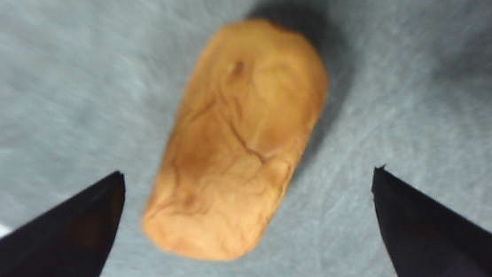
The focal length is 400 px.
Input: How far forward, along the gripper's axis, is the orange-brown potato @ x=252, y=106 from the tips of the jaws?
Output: About 0.9cm along the axis.
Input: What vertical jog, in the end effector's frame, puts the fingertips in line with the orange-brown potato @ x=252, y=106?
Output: Go 2.2cm up.
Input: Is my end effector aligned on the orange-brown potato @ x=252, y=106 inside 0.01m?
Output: No
